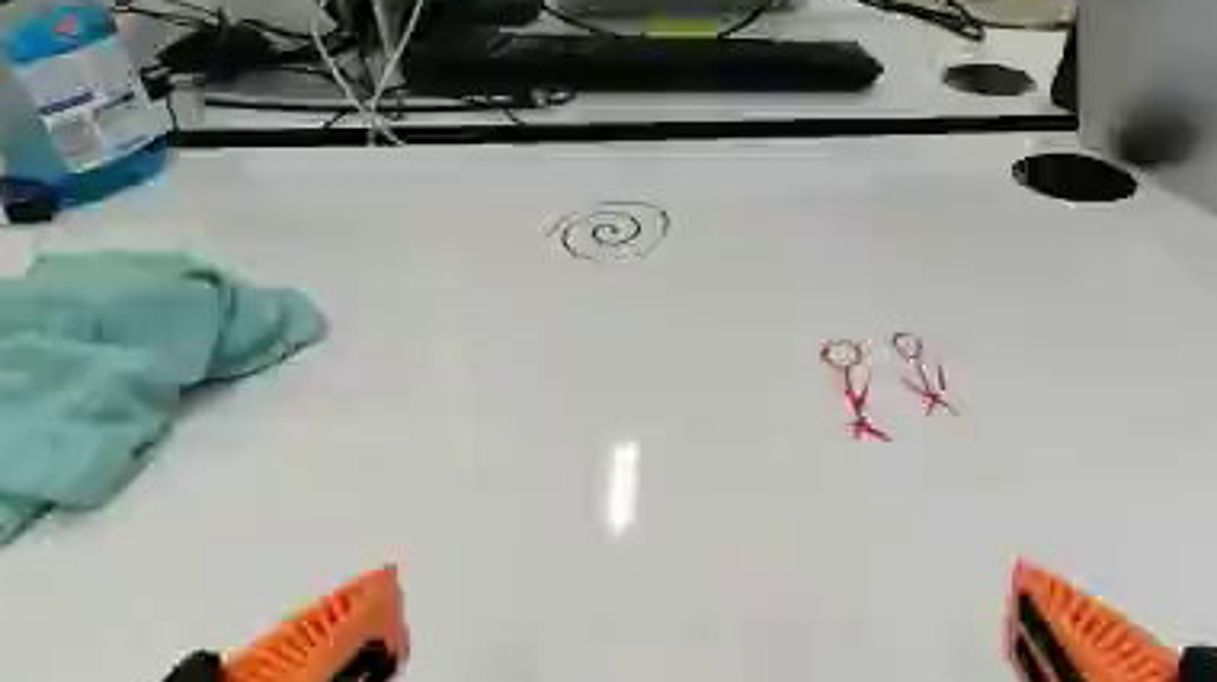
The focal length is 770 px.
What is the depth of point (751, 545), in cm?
29.5
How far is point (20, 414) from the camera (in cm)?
32.9
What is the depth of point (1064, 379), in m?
0.39
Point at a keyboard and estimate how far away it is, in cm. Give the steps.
Position in the image: (507, 62)
Endpoints: (405, 64), (875, 60)
Apparent size = √((875 − 405)² + (64 − 60)²) = 470 px
Real size ≈ 43.3 cm
Depth = focal length × real size / apparent size = 770 × 43.3 / 470 = 70.9 cm
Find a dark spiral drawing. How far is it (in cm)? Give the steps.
Position in the image: (613, 232)
Endpoints: (549, 232), (667, 232)
Apparent size = 667 − 549 = 118 px
Real size ≈ 8.0 cm
Depth = focal length × real size / apparent size = 770 × 8.0 / 118 = 52.2 cm
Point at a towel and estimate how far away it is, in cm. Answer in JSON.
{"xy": [14, 398], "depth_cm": 33.8}
